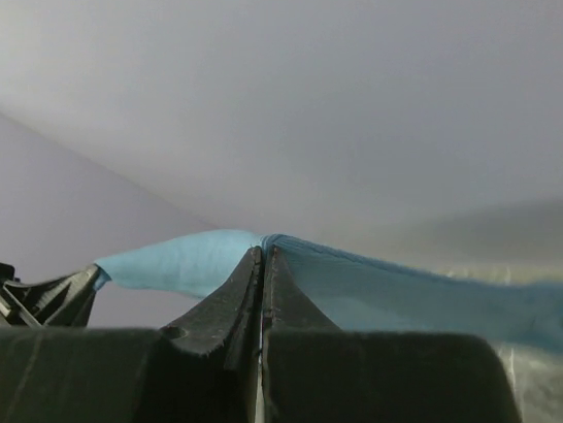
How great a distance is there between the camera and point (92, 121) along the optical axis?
0.65 m

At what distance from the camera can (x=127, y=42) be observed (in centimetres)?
42.6

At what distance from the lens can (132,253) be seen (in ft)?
1.36

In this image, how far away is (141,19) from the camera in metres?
0.39

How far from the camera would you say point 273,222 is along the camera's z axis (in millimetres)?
788

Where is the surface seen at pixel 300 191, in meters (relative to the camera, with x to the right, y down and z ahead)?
(0.029, -0.031, 0.617)

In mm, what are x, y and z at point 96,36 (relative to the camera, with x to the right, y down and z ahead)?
(-202, -191, 435)

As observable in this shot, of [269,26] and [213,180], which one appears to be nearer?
[269,26]

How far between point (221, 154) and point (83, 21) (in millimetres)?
244

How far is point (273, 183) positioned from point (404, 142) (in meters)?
0.25

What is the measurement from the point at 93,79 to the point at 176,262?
304 mm

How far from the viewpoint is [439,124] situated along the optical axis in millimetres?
373

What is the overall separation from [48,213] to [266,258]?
0.78 m

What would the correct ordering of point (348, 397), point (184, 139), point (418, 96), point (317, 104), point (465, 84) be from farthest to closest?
point (184, 139), point (317, 104), point (418, 96), point (465, 84), point (348, 397)

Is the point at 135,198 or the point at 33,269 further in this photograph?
the point at 135,198

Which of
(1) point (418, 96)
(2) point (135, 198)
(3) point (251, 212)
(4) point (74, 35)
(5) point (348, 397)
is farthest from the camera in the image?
(2) point (135, 198)

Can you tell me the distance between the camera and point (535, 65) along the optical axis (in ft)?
0.93

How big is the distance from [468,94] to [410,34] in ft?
0.24

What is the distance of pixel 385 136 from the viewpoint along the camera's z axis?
0.42m

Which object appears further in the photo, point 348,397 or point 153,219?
point 153,219

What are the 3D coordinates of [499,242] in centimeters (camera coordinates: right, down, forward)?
(29.0, 4.2, 53.8)

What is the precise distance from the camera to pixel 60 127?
717mm

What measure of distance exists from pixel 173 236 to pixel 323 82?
0.63 meters
